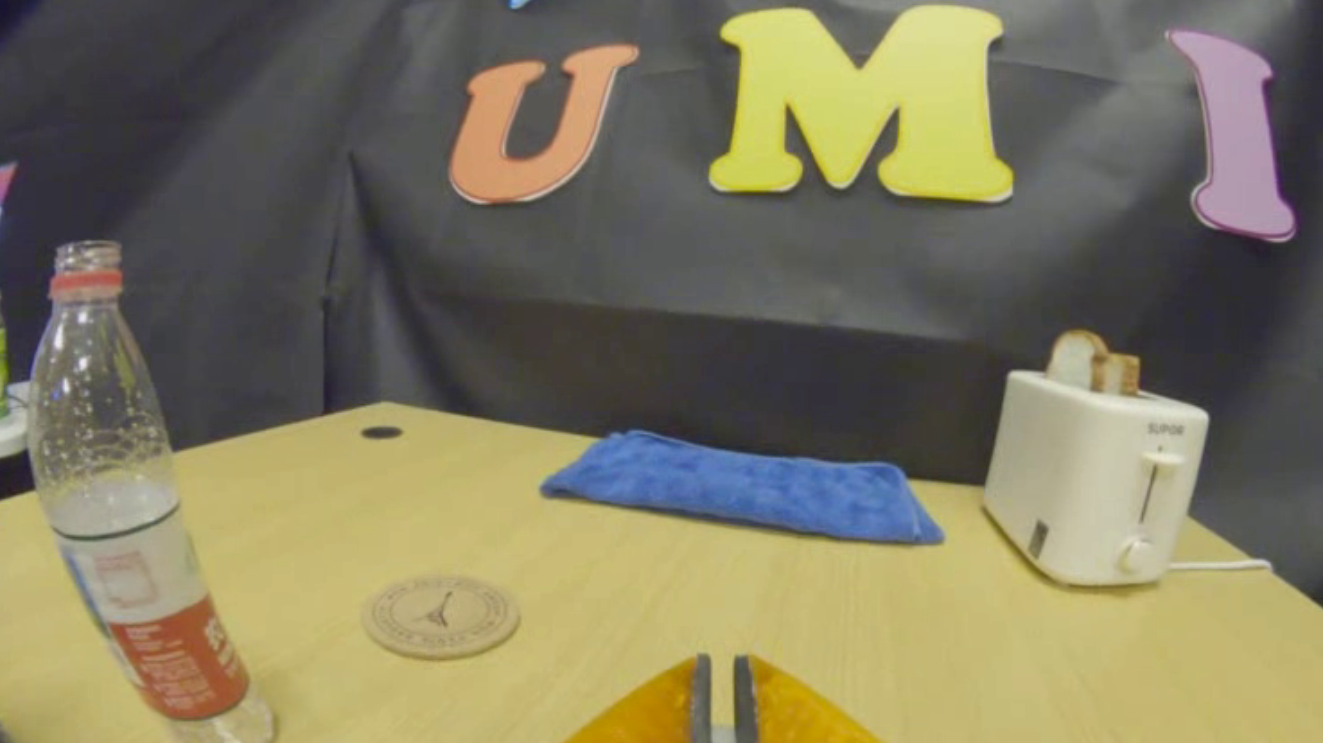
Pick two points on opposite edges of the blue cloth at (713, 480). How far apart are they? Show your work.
Actual span ~ 34.9 cm
Opposite edges: (575, 462), (923, 508)
Apparent span = sqrt((923 - 575)**2 + (508 - 462)**2) = 351 px
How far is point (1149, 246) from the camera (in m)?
0.463
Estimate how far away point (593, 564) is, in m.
0.388
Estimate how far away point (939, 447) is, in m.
0.613
